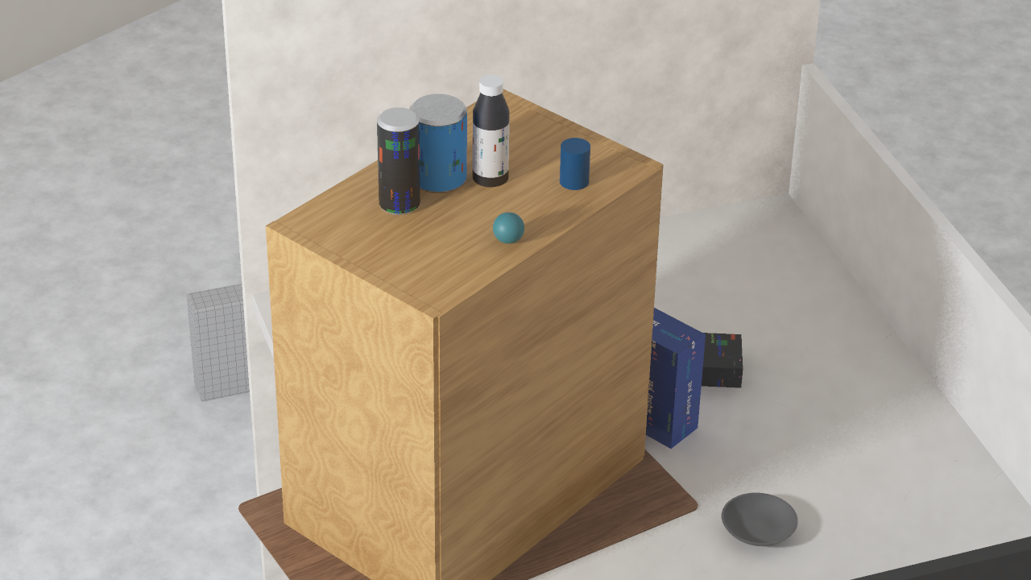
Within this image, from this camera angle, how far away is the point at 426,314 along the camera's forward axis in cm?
272.0

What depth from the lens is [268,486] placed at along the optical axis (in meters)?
3.845

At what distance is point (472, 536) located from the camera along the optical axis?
117.93 inches

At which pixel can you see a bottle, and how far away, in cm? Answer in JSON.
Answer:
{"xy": [490, 134], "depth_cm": 289.2}

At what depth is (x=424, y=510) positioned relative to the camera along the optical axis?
114.79 inches

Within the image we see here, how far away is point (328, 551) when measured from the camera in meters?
3.123

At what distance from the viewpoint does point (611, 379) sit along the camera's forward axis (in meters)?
3.115

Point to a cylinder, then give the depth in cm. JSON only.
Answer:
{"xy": [574, 163], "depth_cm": 291.4}

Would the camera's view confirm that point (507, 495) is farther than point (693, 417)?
No

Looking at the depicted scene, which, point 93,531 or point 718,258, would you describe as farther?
point 93,531

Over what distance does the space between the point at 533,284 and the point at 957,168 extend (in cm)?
273.3

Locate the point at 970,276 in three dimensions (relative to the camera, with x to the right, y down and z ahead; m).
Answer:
(0.659, -0.019, 3.269)

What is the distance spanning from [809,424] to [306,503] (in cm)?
77.4

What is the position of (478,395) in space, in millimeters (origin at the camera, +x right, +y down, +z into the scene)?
(-46, 134, 2862)

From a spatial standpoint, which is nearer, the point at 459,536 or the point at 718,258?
the point at 459,536

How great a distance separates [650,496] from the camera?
322.5cm

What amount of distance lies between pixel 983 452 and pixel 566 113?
33.23 inches

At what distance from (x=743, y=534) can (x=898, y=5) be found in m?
3.116

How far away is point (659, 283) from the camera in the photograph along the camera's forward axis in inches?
143.27
